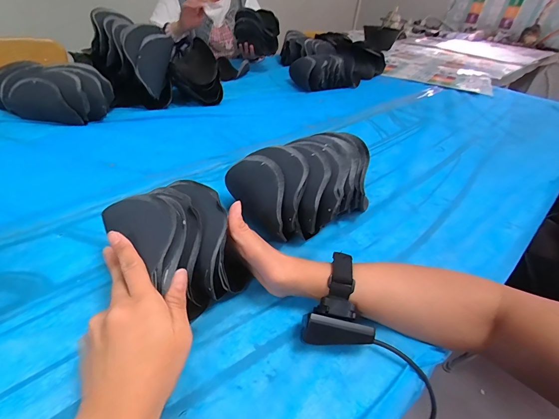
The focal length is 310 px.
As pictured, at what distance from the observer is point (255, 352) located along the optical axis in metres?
0.323

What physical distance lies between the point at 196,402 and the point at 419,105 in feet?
3.710

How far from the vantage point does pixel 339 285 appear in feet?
1.073

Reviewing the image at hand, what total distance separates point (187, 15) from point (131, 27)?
1.358ft

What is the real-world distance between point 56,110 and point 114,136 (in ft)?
0.497

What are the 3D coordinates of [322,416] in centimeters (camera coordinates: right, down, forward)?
(3.9, 18.5, 28.0)

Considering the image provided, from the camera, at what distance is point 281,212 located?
1.321 ft

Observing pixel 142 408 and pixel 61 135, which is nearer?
pixel 142 408

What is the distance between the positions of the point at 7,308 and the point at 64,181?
25.7 cm

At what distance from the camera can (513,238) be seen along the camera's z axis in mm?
511

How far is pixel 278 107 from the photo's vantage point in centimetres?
91.4

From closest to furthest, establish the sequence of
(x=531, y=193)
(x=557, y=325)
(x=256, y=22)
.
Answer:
(x=557, y=325) < (x=531, y=193) < (x=256, y=22)

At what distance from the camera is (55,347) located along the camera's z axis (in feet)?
1.029

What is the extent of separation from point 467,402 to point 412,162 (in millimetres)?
856

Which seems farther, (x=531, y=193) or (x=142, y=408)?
(x=531, y=193)

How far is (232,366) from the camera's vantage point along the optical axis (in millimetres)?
309

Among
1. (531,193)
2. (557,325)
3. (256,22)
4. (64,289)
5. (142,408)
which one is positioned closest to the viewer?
(142,408)

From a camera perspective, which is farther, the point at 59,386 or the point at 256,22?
the point at 256,22

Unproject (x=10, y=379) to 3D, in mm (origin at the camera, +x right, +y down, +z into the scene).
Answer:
(-248, 156, 288)

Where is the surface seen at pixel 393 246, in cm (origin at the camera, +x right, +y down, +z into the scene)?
(17.0, 5.5, 46.7)

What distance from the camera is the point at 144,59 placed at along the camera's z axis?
75.9 centimetres

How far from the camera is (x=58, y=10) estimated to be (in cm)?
193.4

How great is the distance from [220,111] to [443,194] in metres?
0.586
